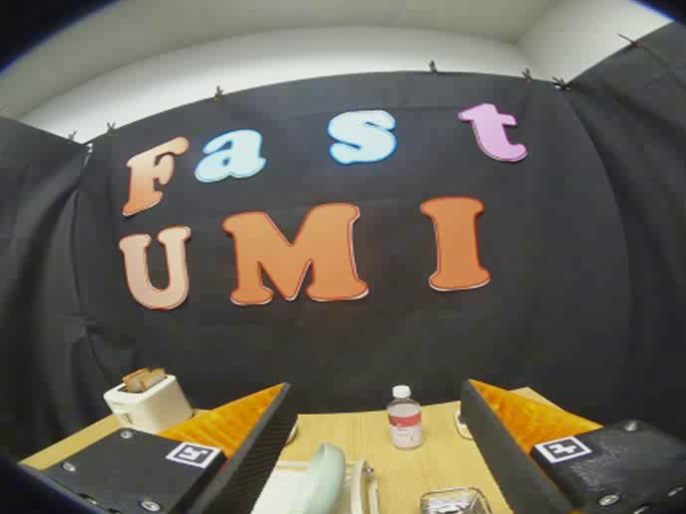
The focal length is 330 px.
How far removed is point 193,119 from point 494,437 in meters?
1.100

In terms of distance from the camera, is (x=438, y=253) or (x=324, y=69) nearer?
(x=438, y=253)

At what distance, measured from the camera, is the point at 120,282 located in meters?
0.856

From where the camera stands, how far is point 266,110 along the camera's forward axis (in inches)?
32.82

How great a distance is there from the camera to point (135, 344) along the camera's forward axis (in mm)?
849

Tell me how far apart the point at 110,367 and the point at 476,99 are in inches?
59.37

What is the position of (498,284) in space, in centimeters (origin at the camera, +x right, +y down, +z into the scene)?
(38.2, 7.4, 73.3)

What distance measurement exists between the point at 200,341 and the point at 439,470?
2.301 ft

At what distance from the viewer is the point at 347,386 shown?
754 mm

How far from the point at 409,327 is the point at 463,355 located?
0.161 meters

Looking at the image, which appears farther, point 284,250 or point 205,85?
point 205,85

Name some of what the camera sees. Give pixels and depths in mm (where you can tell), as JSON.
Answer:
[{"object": "clear bottle", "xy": [405, 418]}, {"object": "small shiny basket", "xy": [456, 513], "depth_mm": 290}, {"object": "wooden table", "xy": [408, 486], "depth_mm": 393}, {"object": "white dish rack", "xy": [358, 513]}, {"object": "plate", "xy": [316, 487]}, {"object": "cream toaster", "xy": [150, 402], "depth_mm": 566}]

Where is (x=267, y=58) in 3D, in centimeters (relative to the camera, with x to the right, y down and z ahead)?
(-29.5, -85.3, 97.6)

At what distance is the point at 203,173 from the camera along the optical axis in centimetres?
83.2

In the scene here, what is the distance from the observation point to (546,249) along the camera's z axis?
72.4 cm

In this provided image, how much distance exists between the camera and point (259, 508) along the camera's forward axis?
34.0cm

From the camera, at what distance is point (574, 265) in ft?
2.275
